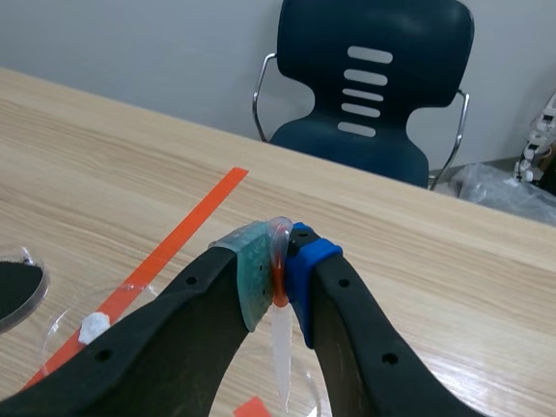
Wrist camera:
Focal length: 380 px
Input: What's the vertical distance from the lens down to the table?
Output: 0.273 m.
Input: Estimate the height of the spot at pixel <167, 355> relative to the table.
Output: 0.203 m.
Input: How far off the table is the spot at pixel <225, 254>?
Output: 0.198 m.
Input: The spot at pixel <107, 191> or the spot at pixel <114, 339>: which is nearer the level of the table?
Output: The spot at pixel <107, 191>.
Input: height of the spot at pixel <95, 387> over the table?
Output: 0.213 m.
